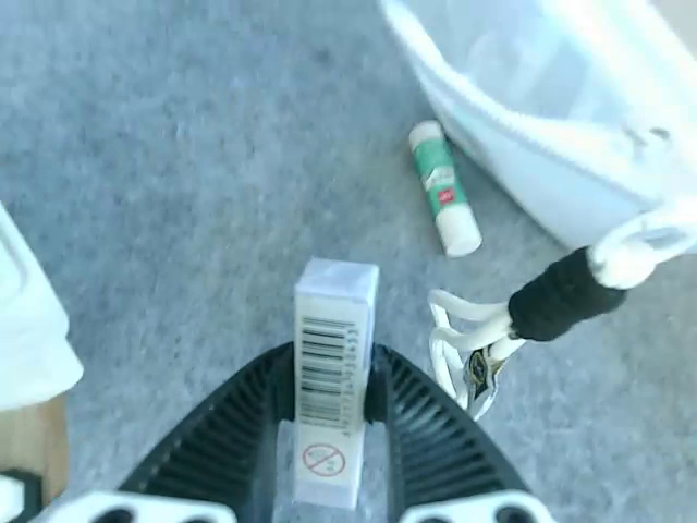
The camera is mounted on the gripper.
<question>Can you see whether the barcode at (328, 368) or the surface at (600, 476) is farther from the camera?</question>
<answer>the surface at (600, 476)</answer>
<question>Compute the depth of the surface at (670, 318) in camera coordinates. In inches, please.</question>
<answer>approximately 13.0in</answer>
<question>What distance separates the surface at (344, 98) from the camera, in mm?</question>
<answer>approximately 334mm</answer>
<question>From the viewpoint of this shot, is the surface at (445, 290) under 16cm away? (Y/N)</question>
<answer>N</answer>
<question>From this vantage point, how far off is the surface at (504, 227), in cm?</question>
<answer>approximately 31.9cm</answer>
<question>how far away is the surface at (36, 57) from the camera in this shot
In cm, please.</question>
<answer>approximately 26.5cm</answer>
